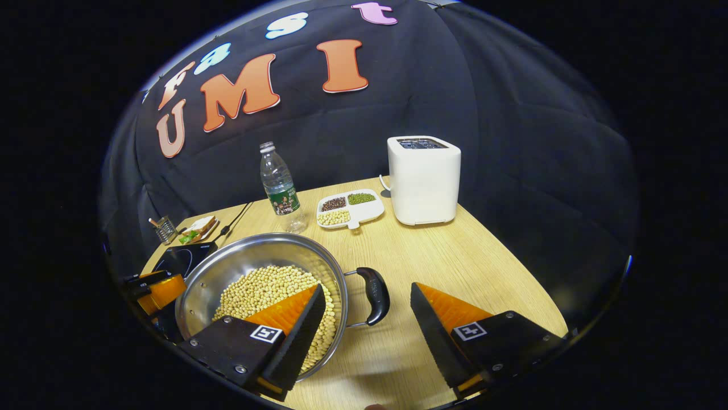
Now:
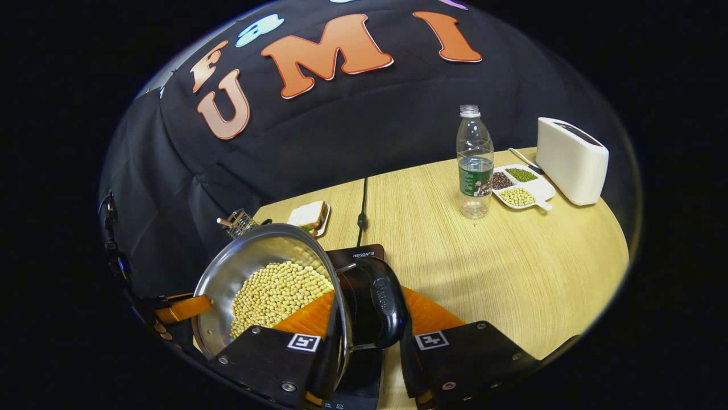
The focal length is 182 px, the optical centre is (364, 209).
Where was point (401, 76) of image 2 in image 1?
[286, 112]
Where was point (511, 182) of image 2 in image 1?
[343, 205]
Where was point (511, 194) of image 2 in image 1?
[330, 215]
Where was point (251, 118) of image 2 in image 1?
[184, 144]
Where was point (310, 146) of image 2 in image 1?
[218, 172]
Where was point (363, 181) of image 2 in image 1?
[248, 204]
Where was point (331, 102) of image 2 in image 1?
[234, 137]
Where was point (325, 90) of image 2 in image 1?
[231, 126]
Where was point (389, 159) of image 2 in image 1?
hidden
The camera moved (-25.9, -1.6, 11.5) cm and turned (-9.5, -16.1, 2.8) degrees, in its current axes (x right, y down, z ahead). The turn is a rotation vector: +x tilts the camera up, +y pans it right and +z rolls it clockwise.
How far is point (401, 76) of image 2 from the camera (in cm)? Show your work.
Match in image 1: (286, 112)
Lens distortion: too large to triangulate
Depth by eye ≈ 37.9 cm
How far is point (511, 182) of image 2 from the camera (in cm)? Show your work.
Match in image 1: (343, 205)
Lens distortion: too large to triangulate
Depth by eye ≈ 30.2 cm
